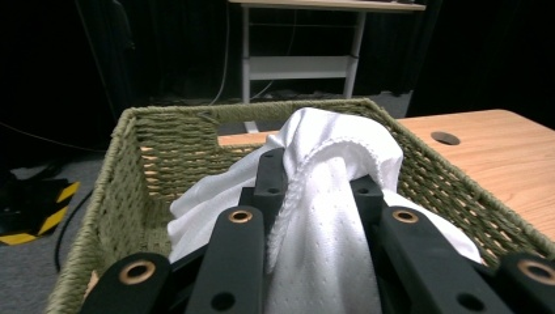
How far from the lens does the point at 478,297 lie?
0.049 m

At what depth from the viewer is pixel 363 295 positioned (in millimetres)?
67

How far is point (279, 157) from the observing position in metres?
0.103

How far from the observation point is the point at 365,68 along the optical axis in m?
2.130

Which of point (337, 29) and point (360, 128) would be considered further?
point (337, 29)

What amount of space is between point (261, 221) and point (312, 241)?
0.014 m

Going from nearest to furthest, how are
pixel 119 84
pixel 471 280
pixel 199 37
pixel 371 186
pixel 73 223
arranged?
pixel 471 280
pixel 371 186
pixel 73 223
pixel 119 84
pixel 199 37

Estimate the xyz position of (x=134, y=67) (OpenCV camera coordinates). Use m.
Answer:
(-0.698, -0.438, 1.372)

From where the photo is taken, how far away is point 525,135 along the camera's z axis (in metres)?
0.541

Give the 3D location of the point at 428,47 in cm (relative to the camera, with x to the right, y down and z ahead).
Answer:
(65.2, -47.5, 121.9)

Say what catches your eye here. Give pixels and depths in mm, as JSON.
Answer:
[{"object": "crumpled white cloth", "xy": [327, 216], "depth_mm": 76}]

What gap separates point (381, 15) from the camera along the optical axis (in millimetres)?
1913

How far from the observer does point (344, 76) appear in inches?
77.70

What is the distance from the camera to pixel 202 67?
186.6 cm

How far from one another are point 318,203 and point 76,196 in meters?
1.340

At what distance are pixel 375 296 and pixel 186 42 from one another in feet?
6.414

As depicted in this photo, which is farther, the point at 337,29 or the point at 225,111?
the point at 337,29

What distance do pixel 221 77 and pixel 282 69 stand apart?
16.20 inches
